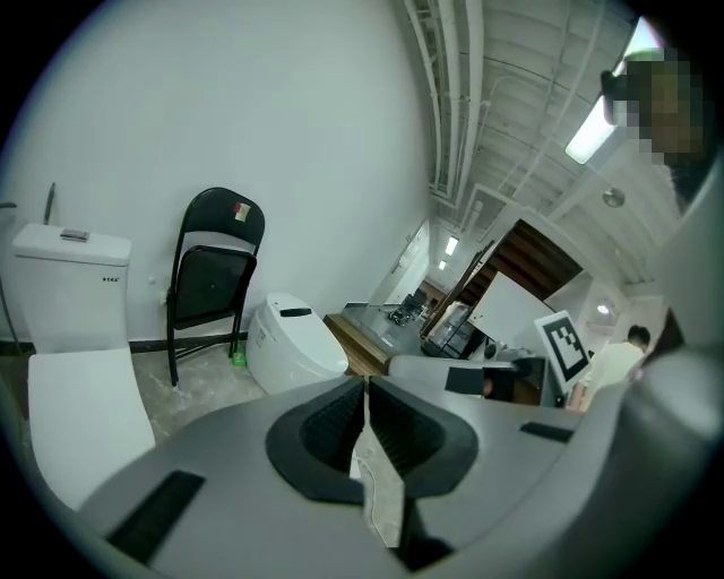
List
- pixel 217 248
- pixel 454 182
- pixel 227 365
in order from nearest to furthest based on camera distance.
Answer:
pixel 217 248
pixel 227 365
pixel 454 182

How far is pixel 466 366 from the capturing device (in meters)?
0.116

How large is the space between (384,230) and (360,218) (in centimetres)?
61.4

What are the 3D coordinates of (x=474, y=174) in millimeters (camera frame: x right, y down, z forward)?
(1534, -1662, 1903)

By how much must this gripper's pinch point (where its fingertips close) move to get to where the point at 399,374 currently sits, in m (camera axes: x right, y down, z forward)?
(0.019, 0.014, 0.018)

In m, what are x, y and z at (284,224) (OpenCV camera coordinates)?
(-0.508, -0.417, 0.962)

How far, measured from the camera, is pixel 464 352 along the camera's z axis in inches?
106.85

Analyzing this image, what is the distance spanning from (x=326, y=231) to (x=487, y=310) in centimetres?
240.2

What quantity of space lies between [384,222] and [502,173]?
1.695 meters

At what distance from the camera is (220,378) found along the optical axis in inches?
31.14

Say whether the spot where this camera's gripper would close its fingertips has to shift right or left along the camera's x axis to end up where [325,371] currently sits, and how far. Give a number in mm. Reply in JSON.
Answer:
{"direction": "left", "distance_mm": 229}

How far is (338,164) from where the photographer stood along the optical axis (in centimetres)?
98.7

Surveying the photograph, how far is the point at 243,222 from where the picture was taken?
69.0 centimetres

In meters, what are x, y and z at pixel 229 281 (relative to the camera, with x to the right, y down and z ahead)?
(-0.748, -0.057, 0.784)

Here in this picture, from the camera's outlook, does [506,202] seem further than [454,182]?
No

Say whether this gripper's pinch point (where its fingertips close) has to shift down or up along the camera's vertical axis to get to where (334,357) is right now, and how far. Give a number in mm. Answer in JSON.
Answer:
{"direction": "down", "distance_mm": 347}

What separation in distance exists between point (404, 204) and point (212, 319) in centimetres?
233.7

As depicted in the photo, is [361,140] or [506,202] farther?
[506,202]

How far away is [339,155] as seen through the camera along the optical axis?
945 millimetres

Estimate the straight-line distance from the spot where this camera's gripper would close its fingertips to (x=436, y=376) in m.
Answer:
0.049

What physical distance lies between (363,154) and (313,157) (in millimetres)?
464

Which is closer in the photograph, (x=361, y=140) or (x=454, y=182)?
(x=361, y=140)

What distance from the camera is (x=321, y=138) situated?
0.770 m

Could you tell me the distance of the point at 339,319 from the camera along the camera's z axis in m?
2.274

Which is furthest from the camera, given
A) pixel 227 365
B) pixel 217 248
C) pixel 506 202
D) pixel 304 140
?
pixel 506 202

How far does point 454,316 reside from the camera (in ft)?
9.257

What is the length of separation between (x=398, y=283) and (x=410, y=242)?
58.55 inches
